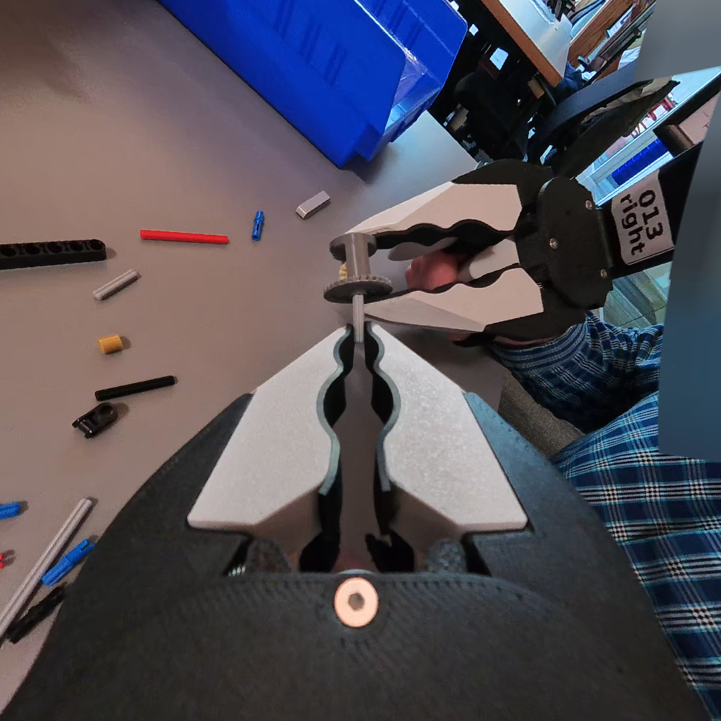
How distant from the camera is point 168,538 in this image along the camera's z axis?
61mm

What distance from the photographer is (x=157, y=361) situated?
0.565ft

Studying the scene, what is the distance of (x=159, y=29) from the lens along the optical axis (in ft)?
0.882

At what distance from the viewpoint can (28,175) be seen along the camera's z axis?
0.175 meters

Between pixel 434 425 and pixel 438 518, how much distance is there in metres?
0.025

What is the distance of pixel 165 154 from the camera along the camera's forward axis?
22.5cm

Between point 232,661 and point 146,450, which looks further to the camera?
point 146,450

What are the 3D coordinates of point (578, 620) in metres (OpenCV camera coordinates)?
(0.032, 0.038, 0.051)

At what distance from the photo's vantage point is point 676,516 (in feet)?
0.632

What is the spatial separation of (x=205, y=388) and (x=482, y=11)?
1.633 m

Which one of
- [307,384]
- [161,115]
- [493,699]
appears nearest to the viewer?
[493,699]

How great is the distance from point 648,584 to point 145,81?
0.438 m

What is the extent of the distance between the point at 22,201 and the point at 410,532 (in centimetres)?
23.1

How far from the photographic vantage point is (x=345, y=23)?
235mm

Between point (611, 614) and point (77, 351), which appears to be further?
point (77, 351)

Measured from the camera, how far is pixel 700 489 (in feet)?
0.629

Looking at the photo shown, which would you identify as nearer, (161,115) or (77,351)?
(77,351)

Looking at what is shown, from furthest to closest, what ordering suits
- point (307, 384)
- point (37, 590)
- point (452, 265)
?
point (452, 265), point (37, 590), point (307, 384)

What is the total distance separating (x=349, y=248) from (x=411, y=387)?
0.070m

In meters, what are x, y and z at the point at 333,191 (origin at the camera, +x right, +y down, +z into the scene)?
(-0.023, -0.146, 0.301)

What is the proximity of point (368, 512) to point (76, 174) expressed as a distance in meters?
0.248

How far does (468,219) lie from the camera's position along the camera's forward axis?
166 mm

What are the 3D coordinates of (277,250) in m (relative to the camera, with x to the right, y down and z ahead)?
(-0.058, -0.077, 0.241)
